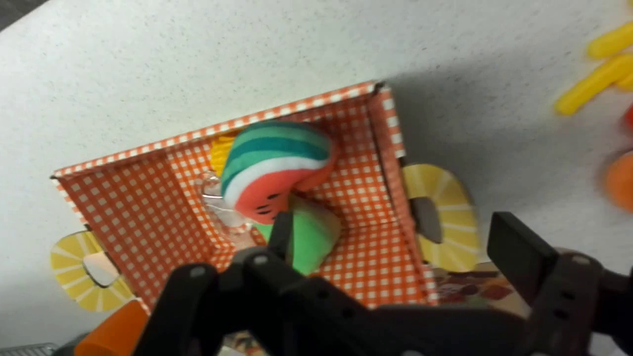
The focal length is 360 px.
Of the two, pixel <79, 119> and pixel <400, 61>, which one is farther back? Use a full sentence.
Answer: Comparing how far pixel <79, 119> and pixel <400, 61> are from the camera, the farther is pixel <79, 119>.
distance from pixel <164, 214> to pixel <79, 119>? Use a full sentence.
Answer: Going straight from pixel <164, 214> to pixel <79, 119> covers 5.3 inches.
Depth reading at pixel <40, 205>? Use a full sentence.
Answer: Pixel <40, 205> appears at a camera distance of 17.9 inches.
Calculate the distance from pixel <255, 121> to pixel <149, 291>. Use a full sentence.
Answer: Going straight from pixel <255, 121> to pixel <149, 291> covers 9.0 inches.
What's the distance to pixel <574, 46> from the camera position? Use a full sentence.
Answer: The depth of pixel <574, 46> is 10.2 inches.
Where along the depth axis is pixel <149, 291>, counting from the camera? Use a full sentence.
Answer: The range from the camera to pixel <149, 291> is 13.6 inches.
